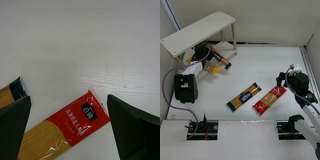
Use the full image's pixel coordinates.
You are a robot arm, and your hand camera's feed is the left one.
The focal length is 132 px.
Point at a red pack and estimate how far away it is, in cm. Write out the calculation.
Position in the image: (76, 123)
Edges: (49, 116), (70, 147)
Span in pixels = √((70 − 49)² + (147 − 116)²) = 37 px
Real span ≈ 8.0 cm
Distance = focal length × real span ÷ span in pixels = 132 × 8.0 ÷ 37 = 28.5 cm
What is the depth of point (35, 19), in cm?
41.7
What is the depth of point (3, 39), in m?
0.41
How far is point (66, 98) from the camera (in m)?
0.33
